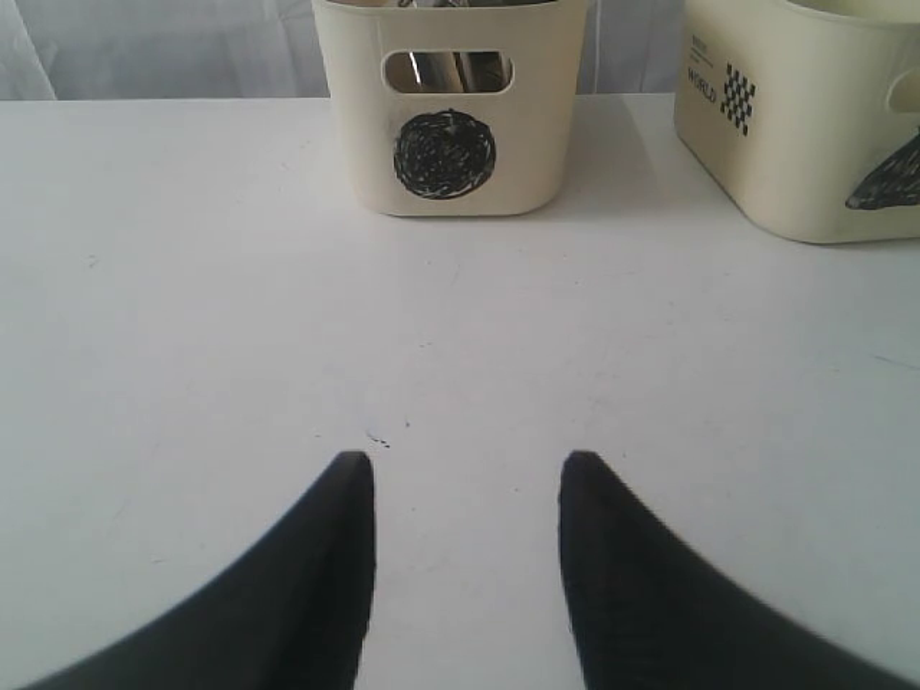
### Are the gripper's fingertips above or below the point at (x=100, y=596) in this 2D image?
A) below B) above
B

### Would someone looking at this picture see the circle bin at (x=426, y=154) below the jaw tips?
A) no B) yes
A

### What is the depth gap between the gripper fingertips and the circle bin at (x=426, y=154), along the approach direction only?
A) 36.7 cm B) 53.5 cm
A

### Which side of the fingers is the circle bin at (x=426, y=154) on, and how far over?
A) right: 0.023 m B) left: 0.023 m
B

